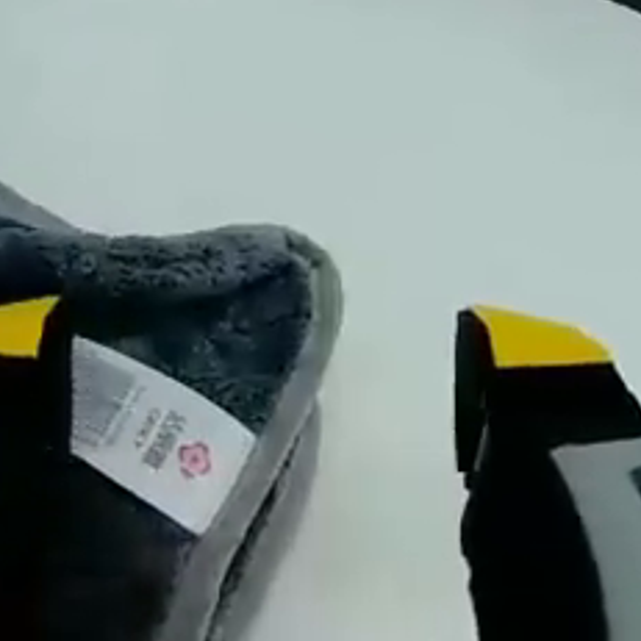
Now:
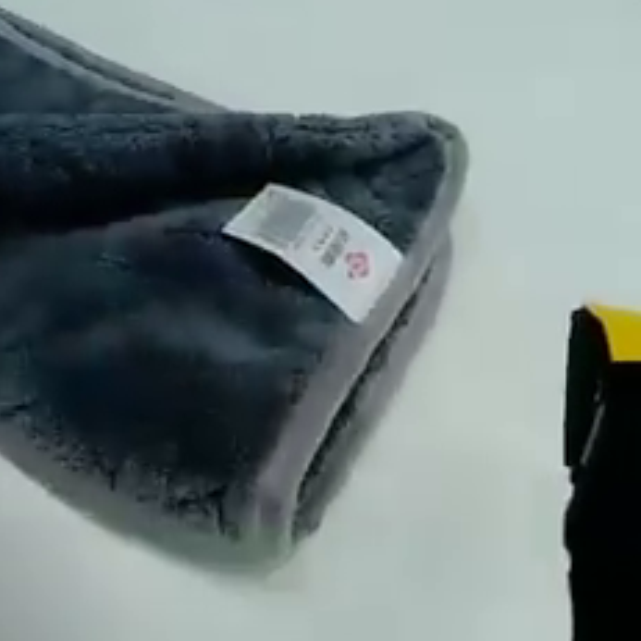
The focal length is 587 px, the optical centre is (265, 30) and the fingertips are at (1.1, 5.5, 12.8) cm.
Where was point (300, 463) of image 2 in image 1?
out of view
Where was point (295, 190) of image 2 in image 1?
[108, 348]
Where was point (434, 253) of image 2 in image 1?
[297, 432]
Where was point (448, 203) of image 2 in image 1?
[315, 364]
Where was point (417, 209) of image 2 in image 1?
[274, 373]
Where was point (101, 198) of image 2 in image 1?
out of view
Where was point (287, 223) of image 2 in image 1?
[96, 406]
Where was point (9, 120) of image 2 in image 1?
out of view
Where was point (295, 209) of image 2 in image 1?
[108, 381]
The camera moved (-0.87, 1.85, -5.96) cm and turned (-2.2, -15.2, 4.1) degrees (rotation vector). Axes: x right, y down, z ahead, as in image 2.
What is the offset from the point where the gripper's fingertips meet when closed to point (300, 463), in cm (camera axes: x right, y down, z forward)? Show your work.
Same point in image 1: out of view, so can't triangulate
Depth ~ 9.5 cm
Right of the camera ~ 0.7 cm
Down from the camera ~ 8.8 cm
From the fingertips = (right, down, depth) - fingertips = (0.7, 8.8, 9.5) - (1.1, 5.5, 12.8) = (-0.4, 3.3, -3.3) cm
If I closed now, would that point be between the fingertips? no
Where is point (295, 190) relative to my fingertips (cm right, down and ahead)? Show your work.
Same point in image 1: (108, 348)
Lens distortion: too large to triangulate
Depth ~ 18.8 cm
Right of the camera = (x - centre x) * depth / focal length = (295 - 265) * 18.8 / 587 = 1.0 cm
Down from the camera = (y - centre y) * depth / focal length = (190 - 30) * 18.8 / 587 = 5.1 cm
From the fingertips = (right, down, depth) - fingertips = (1.0, 5.1, 18.8) - (1.1, 5.5, 12.8) = (-0.1, -0.4, 6.0) cm
If I closed now, would that point be between the fingertips? no
